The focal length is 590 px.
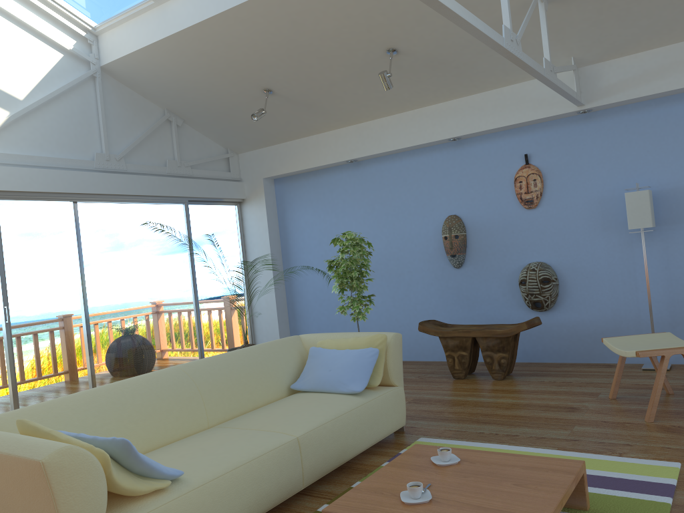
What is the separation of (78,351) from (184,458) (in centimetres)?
318

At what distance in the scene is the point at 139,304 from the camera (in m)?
5.89

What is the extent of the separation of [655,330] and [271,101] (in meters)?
4.13

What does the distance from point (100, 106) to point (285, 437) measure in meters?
4.18

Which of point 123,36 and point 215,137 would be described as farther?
point 215,137

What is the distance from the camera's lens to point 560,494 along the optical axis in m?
2.19

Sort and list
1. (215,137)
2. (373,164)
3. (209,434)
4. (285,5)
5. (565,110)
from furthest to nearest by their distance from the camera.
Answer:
(215,137)
(373,164)
(565,110)
(285,5)
(209,434)

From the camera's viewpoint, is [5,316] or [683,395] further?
[5,316]

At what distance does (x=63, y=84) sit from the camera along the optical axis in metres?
5.45

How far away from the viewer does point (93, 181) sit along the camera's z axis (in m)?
5.51

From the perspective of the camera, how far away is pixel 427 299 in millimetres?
6136

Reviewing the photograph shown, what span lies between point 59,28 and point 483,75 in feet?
12.8

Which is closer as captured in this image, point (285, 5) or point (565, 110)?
point (285, 5)

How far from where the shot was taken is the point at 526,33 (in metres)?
4.67

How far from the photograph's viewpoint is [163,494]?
7.39ft

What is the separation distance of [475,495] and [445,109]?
417 centimetres

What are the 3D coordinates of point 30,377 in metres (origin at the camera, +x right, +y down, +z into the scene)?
(-2.60, 1.00, 4.94)

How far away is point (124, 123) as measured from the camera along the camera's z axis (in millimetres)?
5961

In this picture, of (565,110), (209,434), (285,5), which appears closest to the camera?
(209,434)

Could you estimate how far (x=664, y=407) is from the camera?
12.4ft

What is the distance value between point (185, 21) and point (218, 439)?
3688 millimetres

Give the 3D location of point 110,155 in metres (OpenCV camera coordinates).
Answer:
(-2.24, -0.98, 5.73)

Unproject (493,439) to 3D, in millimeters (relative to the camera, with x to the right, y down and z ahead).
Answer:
(904, 1086, 3522)
